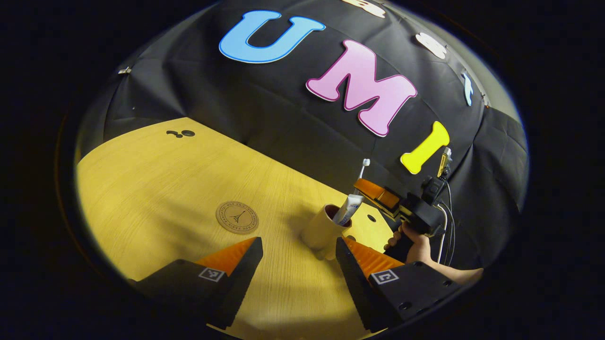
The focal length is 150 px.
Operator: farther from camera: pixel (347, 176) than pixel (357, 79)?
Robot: Yep.
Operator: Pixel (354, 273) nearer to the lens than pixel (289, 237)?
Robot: Yep.
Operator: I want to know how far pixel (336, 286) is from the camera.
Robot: About 22.8 cm.
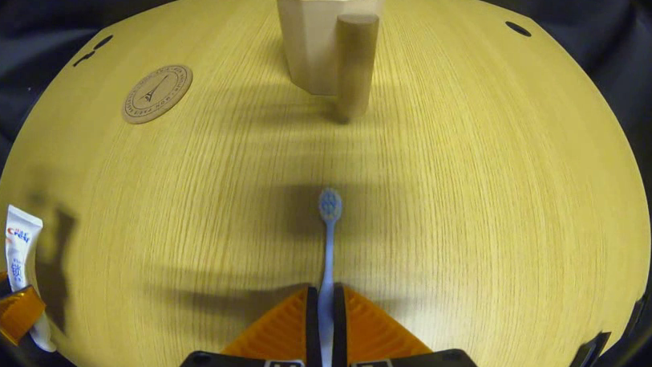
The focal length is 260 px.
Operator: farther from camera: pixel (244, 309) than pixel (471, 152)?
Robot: Nope.
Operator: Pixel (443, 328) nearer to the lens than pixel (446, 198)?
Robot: Yep.
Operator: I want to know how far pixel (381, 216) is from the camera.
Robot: About 16.8 cm.
